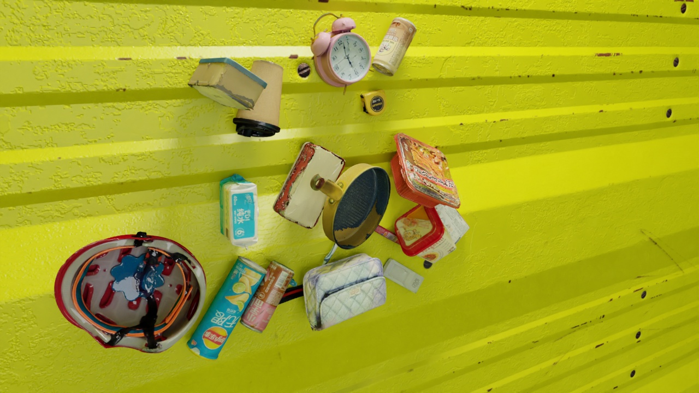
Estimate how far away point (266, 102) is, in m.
0.929
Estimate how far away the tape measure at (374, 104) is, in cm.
112.5
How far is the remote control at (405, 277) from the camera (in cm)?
127.6
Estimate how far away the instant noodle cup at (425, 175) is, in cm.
116.8
